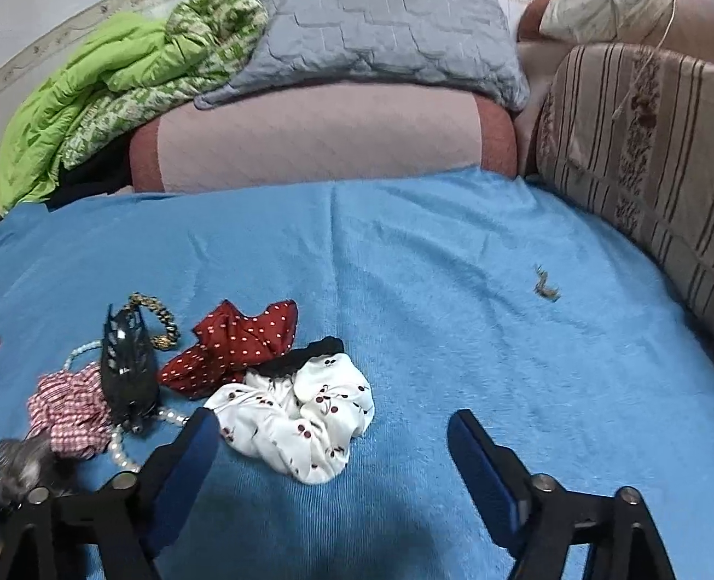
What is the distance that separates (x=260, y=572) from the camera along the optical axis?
0.112 meters

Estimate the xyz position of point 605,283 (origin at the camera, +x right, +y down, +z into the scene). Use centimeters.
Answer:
(29.6, -1.5, 31.9)

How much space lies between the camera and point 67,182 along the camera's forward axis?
528mm

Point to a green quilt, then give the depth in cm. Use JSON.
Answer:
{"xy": [87, 91], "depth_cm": 47.9}

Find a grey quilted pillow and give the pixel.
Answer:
(377, 25)

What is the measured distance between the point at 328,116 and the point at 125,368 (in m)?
0.522

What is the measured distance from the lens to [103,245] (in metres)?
0.386

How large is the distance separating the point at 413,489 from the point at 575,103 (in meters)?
0.641

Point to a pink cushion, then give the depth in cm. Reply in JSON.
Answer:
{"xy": [317, 135], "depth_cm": 55.0}

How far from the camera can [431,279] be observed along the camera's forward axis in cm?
31.2

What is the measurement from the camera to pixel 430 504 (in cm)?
14.6

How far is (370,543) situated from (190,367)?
13.7cm

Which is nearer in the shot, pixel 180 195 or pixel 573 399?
pixel 573 399

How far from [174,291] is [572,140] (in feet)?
2.127

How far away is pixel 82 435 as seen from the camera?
0.136 m

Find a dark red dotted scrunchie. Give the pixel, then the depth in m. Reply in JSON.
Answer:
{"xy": [235, 348], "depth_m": 0.175}

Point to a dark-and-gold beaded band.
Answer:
[161,318]

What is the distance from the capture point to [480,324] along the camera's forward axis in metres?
0.263

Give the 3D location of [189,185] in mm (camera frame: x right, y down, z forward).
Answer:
(-316, -207, 564)

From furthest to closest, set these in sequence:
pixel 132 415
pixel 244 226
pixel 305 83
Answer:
pixel 305 83
pixel 244 226
pixel 132 415

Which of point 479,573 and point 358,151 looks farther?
point 358,151

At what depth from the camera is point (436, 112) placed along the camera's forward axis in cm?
55.9
